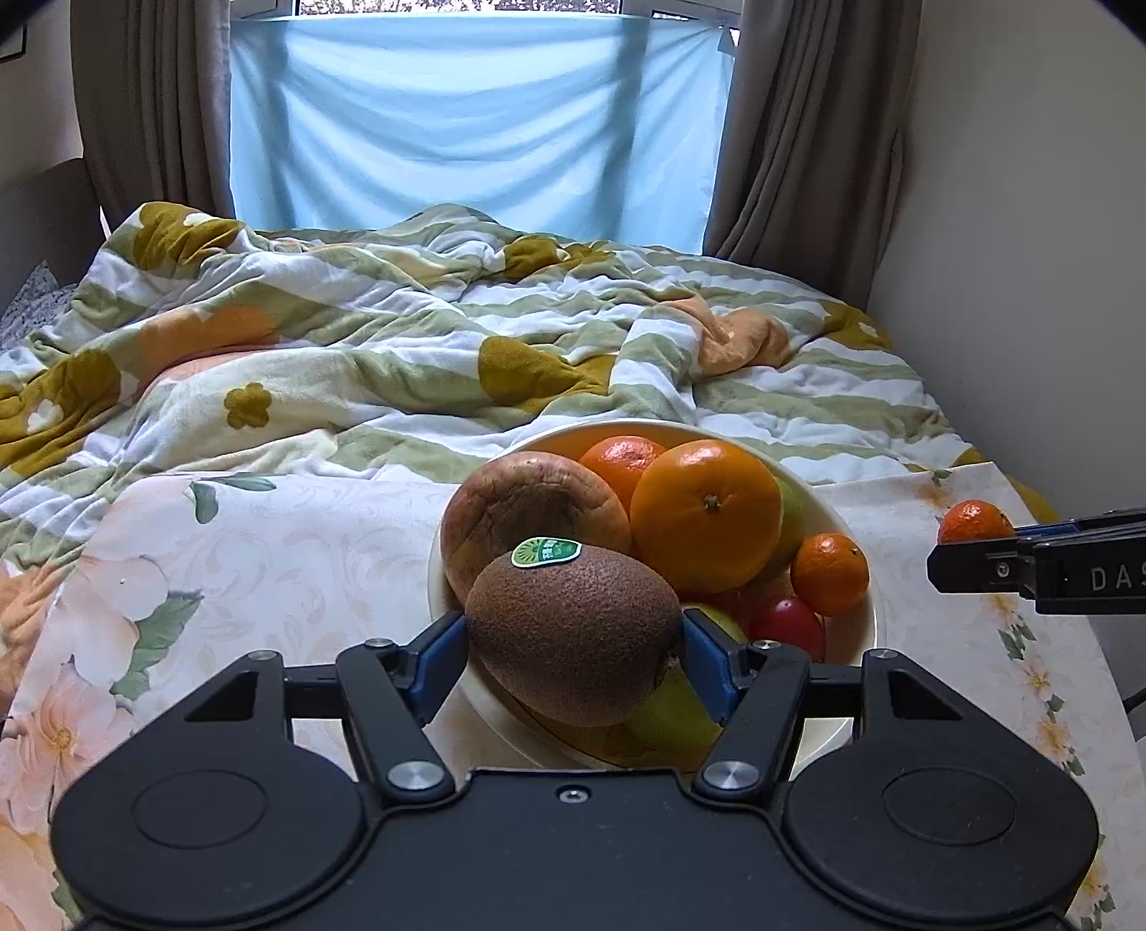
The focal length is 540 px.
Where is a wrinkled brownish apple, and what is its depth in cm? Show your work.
Pixel: (530, 508)
Opposite edges: (440, 543), (611, 490)
Size in pixels = sqrt((611 - 440)^2 + (543 - 490)^2) = 179 px
Real size: about 6.3 cm
Distance from the camera = focal length * real size / size in pixels = 540 * 6.3 / 179 = 19.0 cm
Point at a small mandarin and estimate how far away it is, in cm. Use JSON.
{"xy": [829, 573], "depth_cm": 20.7}
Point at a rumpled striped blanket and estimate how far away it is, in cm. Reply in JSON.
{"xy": [429, 344], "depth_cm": 65.0}
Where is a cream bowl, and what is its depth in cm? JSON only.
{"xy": [871, 615], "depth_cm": 20.5}
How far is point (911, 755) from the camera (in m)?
0.057
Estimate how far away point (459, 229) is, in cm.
96.5
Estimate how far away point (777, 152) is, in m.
0.981
